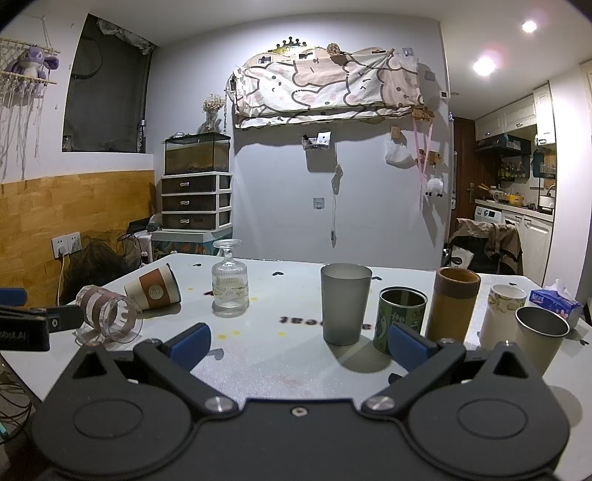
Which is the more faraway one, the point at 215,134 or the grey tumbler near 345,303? It's the point at 215,134.
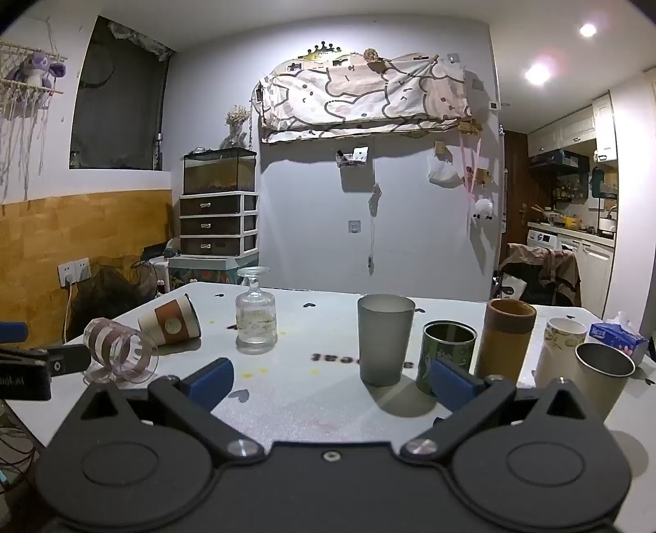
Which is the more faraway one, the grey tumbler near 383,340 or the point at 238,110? It's the point at 238,110.
